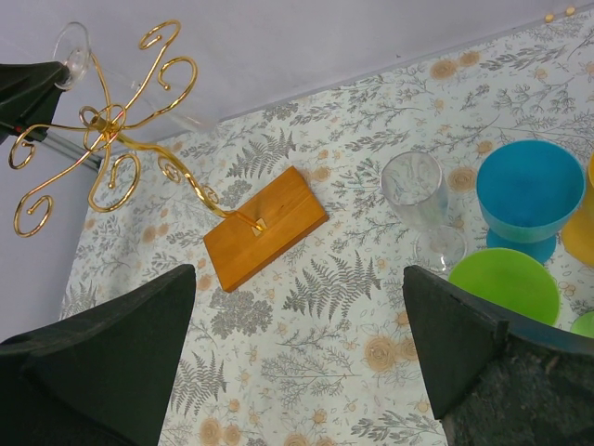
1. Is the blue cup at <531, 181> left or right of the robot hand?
right
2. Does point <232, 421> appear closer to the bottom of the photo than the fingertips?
yes
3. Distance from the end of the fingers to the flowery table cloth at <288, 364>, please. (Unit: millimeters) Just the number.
422
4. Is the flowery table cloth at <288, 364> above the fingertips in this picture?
no
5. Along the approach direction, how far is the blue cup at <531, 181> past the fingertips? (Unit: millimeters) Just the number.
189
